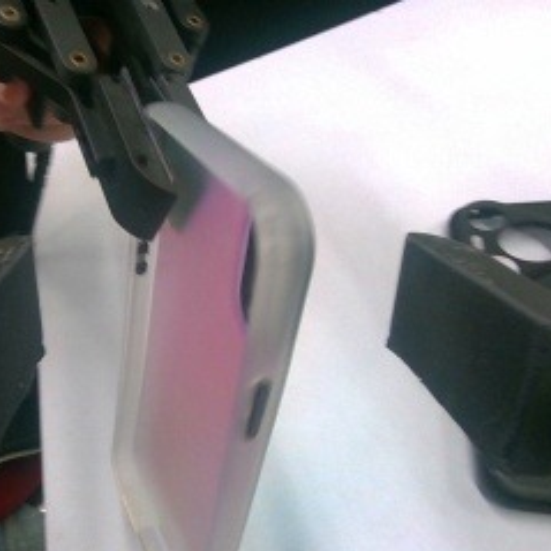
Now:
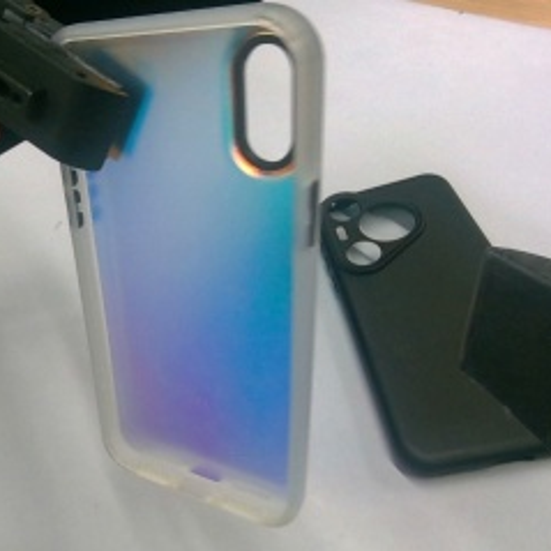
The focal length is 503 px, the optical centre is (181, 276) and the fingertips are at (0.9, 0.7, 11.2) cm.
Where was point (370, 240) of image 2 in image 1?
[508, 257]
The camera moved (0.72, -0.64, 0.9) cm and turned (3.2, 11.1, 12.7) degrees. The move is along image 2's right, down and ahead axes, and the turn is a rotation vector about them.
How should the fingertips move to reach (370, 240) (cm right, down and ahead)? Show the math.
Same point in image 1: (508, 257)
Lens distortion: small
Corrected for the turn = (508, 257) rotated by (-3.2, -11.1, -12.7) degrees = (376, 231)
Parallax in y = 231 - 240 = -9 px, too small to triangulate
Depth ~ 26.9 cm
Right of the camera = (x - centre x) * depth / focal length = (370 - 181) * 26.9 / 503 = 10.1 cm
Down from the camera = (y - centre y) * depth / focal length = (240 - 276) * 26.9 / 503 = -1.9 cm
Offset = (right, down, depth) - fingertips = (10.1, -1.9, 26.9) - (0.9, 0.7, 11.2) = (9.2, -2.6, 15.7) cm
Would closing now pinch that exact spot? no
